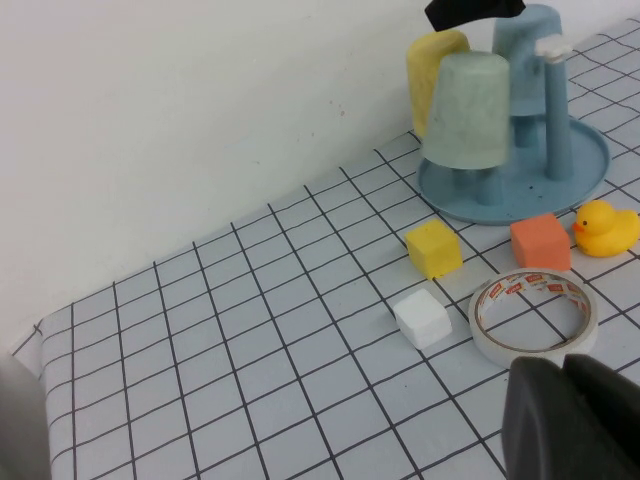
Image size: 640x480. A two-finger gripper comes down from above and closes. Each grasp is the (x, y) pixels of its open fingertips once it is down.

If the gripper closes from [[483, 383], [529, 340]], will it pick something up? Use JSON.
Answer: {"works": true}

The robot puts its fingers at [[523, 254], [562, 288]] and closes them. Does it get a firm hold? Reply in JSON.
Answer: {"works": false, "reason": "finger_hits_object"}

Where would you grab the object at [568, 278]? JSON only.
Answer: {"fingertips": [[566, 317], [612, 315]]}

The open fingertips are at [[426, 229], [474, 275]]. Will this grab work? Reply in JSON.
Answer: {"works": true}

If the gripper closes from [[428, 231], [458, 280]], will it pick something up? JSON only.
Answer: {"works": true}

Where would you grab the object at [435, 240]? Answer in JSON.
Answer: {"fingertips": [[406, 270], [462, 244]]}

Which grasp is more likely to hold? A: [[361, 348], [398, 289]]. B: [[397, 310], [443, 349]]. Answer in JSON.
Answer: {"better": "B", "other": "misses"}

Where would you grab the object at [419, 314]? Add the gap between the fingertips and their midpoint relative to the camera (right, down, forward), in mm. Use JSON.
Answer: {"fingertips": [[394, 342], [450, 309]], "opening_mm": 55, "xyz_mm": [82, 65, 493]}

